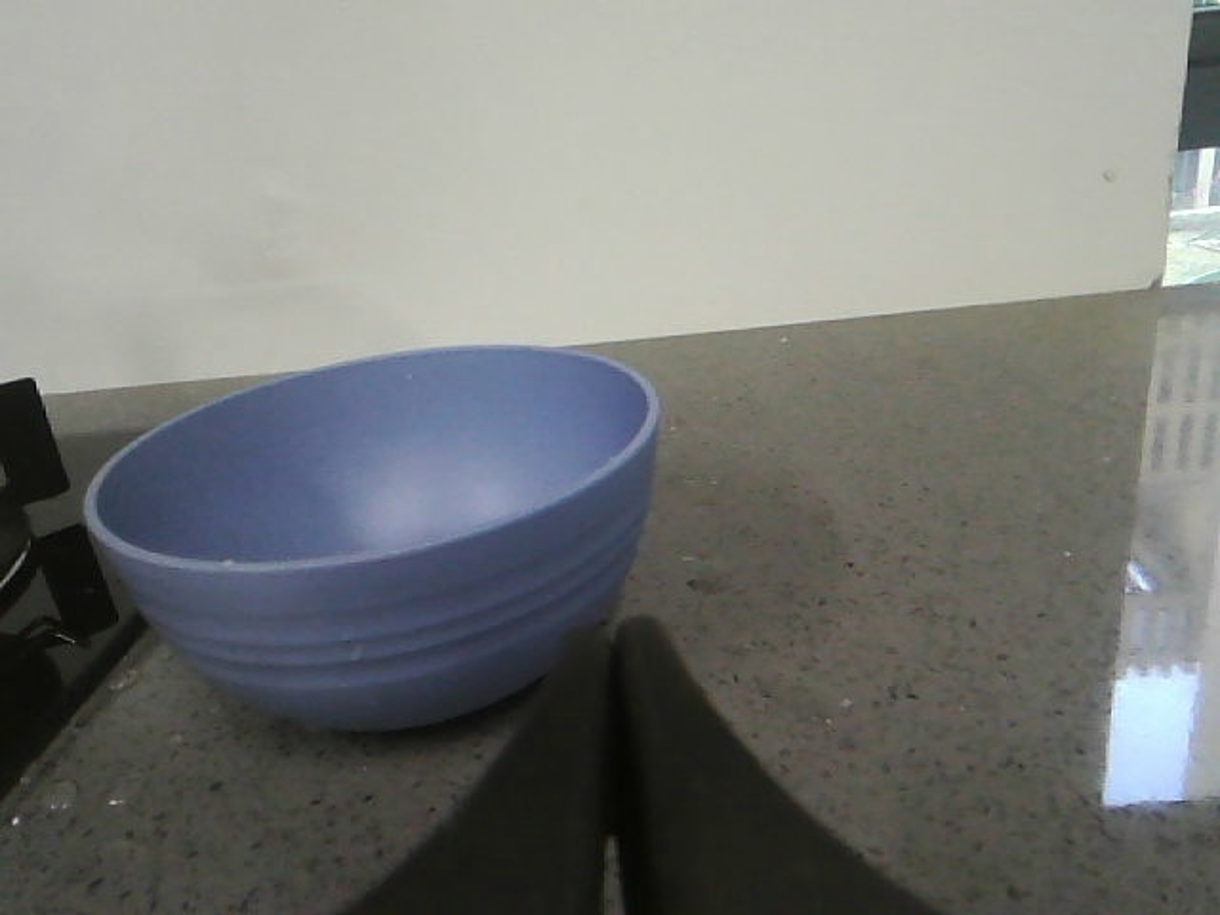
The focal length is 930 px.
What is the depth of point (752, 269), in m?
0.567
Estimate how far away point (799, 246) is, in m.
0.561
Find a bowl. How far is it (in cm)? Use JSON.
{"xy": [439, 551], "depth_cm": 19.4}
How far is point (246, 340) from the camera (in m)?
0.583
